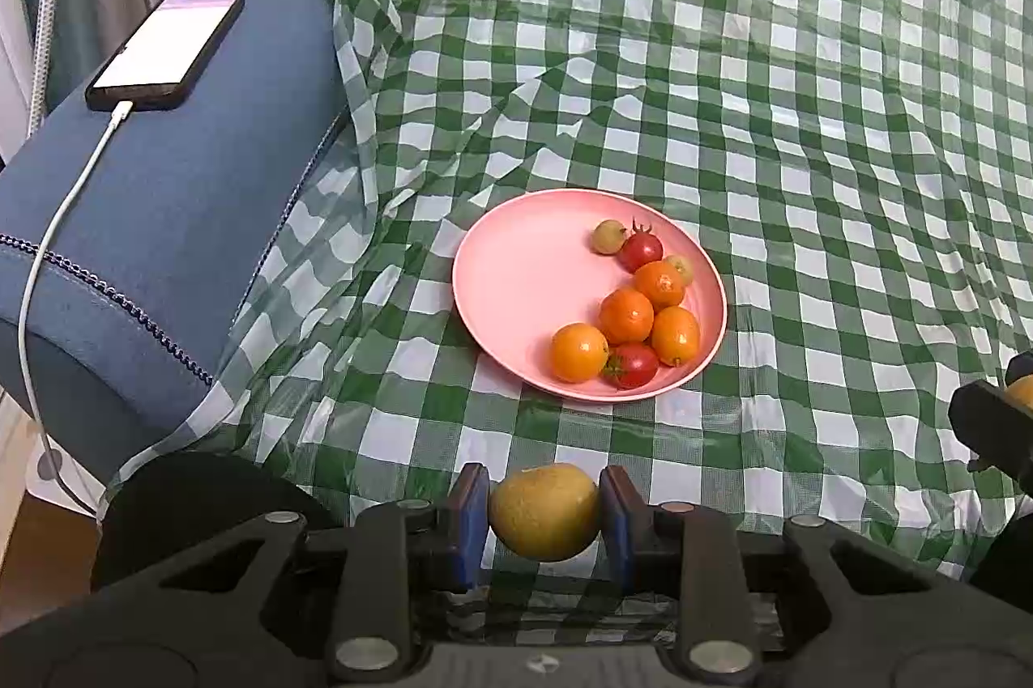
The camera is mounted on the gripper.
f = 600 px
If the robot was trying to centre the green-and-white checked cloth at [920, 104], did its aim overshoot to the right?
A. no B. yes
A
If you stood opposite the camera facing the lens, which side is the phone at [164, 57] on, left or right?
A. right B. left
A
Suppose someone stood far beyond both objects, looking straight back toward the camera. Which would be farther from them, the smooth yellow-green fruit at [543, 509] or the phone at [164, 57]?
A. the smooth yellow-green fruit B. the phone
A
